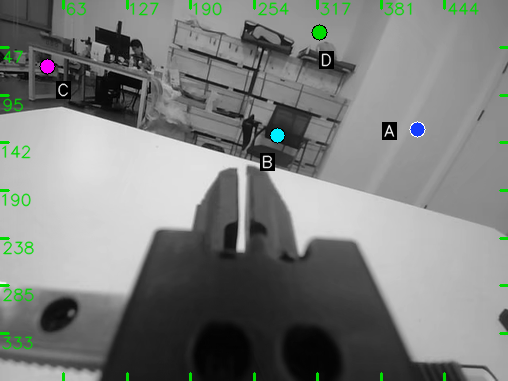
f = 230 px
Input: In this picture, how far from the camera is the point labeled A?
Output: ~7.8 feet
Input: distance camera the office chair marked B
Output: ~8.2 feet
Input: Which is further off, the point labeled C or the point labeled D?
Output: the point labeled C
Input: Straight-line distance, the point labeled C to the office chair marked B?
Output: ~11.9 feet
